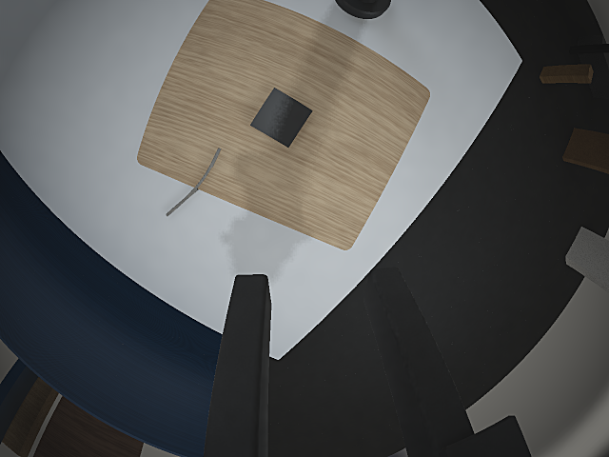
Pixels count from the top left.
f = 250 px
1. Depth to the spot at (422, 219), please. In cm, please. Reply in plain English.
In this image, the depth of the spot at (422, 219) is roughly 124.6 cm.
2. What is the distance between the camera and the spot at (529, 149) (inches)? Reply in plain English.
The z-distance from the camera to the spot at (529, 149) is 45.5 in.
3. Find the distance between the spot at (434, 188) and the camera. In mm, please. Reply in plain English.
Seen from the camera, the spot at (434, 188) lies at a depth of 390 mm.
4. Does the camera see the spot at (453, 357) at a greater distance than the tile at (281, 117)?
yes
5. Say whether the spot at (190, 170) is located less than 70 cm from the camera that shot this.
yes
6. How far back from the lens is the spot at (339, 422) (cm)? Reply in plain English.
Along the camera's viewing axis, the spot at (339, 422) is 201.8 cm out.
